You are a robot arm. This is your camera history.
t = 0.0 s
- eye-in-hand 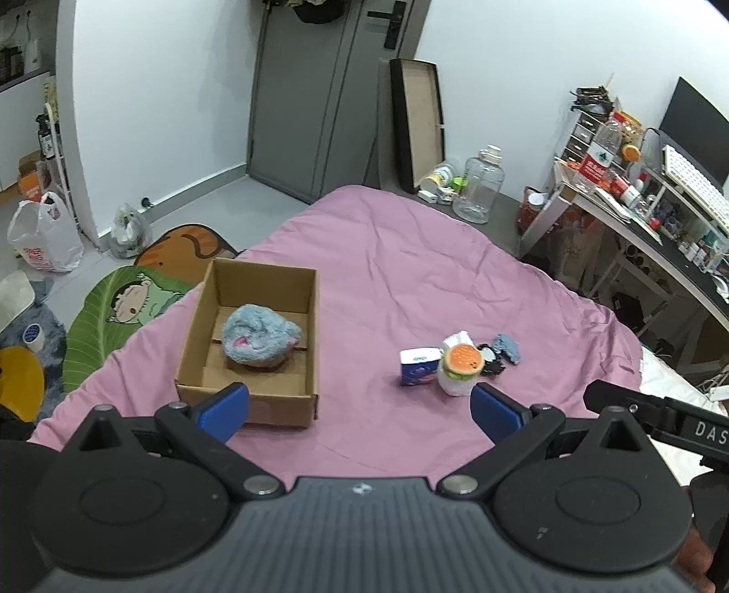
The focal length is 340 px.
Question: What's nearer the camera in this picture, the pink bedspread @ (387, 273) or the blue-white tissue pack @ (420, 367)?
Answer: the blue-white tissue pack

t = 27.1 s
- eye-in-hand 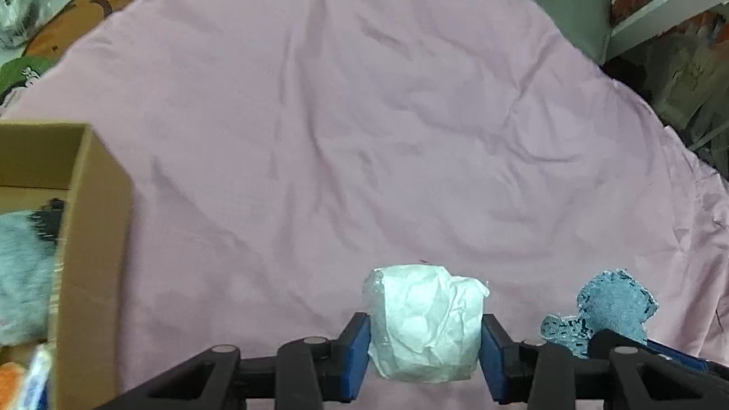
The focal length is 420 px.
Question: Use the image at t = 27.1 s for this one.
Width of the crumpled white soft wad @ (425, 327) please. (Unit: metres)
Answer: roughly 0.037 m

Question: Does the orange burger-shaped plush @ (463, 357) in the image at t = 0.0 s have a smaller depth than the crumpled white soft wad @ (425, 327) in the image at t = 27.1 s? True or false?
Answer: false

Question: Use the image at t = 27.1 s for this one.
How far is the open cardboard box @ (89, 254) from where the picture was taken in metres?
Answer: roughly 0.175 m

